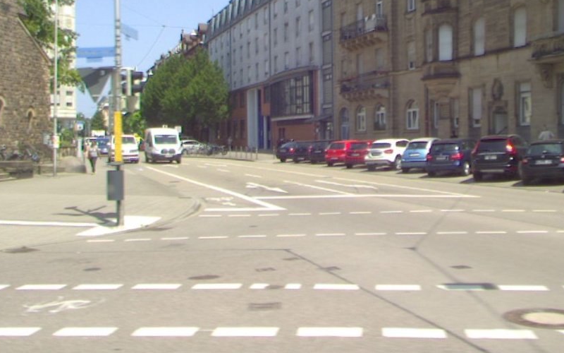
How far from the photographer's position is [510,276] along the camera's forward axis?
8225 mm

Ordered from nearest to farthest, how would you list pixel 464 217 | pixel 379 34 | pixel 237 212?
pixel 464 217 < pixel 237 212 < pixel 379 34

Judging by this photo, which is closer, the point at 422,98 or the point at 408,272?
the point at 408,272

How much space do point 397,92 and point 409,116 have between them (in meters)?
1.82

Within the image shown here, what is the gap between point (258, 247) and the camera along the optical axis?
1123 centimetres

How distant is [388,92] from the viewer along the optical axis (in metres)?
46.2

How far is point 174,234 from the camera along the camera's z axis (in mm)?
13840

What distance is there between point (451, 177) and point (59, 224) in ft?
63.3

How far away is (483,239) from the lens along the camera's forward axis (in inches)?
452

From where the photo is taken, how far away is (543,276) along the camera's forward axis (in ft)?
26.7

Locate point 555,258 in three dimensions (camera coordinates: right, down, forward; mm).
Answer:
(3778, 1090, 9406)

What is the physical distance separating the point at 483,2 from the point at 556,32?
240 inches

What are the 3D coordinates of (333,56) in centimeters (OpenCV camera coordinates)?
(432, -955, 5665)

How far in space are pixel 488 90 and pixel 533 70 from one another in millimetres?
5199

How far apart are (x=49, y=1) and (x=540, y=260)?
67.9 m

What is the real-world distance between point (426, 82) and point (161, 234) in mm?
28985

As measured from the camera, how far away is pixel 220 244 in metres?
11.9

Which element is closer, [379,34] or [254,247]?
[254,247]

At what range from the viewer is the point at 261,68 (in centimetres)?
7718

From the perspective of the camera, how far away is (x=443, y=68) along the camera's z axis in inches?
1530

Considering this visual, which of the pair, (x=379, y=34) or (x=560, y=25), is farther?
(x=379, y=34)

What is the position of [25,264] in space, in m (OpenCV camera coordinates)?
(-3.67, 1.20, 10.23)

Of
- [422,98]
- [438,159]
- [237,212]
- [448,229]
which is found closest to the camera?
[448,229]
